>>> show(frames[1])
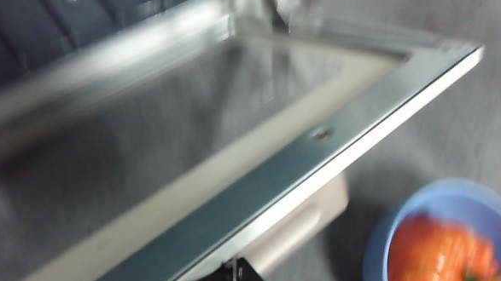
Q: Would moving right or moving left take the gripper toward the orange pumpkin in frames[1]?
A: right
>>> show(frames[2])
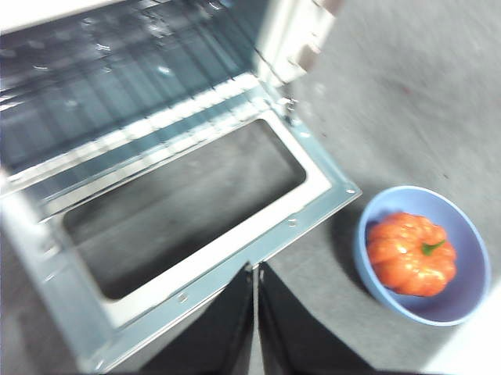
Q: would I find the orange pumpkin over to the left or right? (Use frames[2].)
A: right
